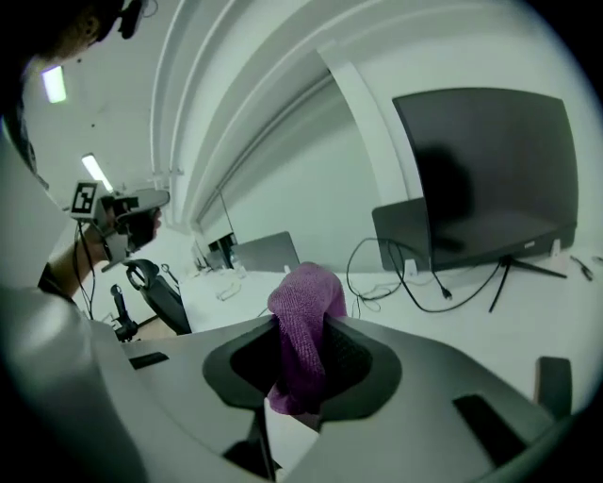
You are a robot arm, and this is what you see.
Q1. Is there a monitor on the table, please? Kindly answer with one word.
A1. Yes

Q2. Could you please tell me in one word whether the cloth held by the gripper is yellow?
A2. Purple

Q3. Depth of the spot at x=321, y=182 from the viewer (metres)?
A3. 0.815

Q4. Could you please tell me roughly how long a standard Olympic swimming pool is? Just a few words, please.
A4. 50 metres long

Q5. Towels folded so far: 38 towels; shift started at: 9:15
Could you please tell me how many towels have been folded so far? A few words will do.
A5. 38 towels

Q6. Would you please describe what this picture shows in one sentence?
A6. A gripper holds a purple cloth above a white table with monitors and black cables, while a person's arm holding a device is visible on the left.

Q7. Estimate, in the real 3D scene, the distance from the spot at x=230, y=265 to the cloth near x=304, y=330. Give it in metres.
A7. 1.820

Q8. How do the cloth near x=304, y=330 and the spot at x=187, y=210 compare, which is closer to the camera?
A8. cloth near x=304, y=330

